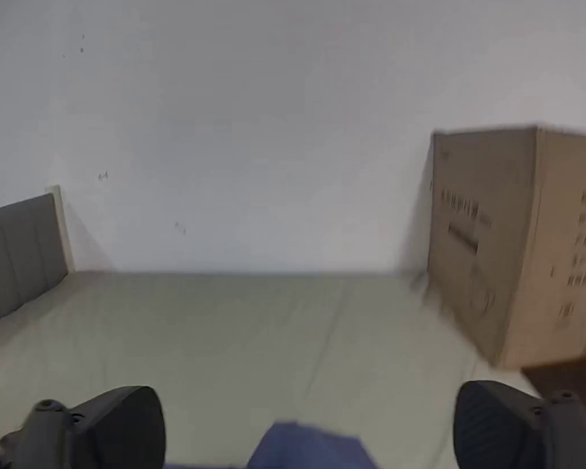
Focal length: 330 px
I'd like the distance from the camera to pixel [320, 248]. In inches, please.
Approximately 46.4 inches.
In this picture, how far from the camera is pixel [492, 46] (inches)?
Estimated at 35.8 inches.
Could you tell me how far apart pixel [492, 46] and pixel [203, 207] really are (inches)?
~48.4 inches
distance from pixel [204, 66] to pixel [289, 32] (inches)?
Roughly 12.7 inches.
